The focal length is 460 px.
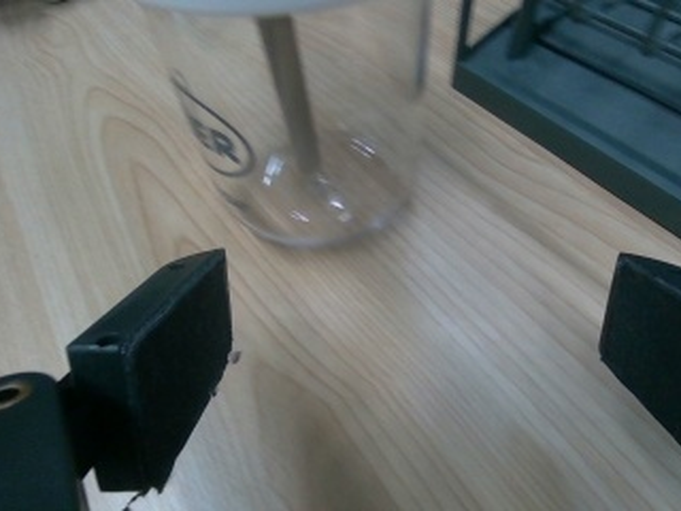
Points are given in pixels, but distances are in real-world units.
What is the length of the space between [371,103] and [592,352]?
0.311 feet

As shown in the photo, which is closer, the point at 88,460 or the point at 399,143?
the point at 88,460

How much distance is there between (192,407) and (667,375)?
0.079 m

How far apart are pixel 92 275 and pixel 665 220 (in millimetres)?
199

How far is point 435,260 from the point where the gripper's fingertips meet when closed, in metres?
0.046

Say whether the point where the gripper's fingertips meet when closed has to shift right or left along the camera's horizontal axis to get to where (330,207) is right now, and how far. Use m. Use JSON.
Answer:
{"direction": "left", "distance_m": 0.019}

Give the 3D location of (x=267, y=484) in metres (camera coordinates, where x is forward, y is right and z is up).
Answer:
(0.118, -0.018, -0.058)

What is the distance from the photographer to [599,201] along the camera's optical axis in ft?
0.541

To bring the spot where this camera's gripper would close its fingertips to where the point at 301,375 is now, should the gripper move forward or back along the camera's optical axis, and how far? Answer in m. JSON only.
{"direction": "forward", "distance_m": 0.023}

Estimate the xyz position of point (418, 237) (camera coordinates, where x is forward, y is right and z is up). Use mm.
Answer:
(161, 28, 6)

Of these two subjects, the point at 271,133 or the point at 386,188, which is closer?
the point at 271,133

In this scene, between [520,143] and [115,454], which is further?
[520,143]

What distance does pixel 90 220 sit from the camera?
17.9cm

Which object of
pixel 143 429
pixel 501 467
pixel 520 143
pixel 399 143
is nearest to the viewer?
pixel 143 429

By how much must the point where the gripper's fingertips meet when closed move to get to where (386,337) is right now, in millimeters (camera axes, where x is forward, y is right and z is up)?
(28, -2, -18)

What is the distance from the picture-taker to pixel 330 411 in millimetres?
127

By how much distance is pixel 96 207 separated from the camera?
0.183 m

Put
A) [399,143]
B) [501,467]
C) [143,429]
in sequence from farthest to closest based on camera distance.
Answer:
[399,143] > [501,467] > [143,429]

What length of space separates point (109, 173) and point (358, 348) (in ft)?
0.426

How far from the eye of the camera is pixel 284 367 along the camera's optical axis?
0.136m

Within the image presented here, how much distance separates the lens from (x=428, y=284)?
0.149 meters

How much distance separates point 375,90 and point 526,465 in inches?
4.05

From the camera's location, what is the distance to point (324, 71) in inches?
4.22

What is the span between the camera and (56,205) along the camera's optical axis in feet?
0.608

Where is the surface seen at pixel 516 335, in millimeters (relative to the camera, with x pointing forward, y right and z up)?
(136, 53, -24)

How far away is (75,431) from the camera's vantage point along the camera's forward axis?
6.4cm
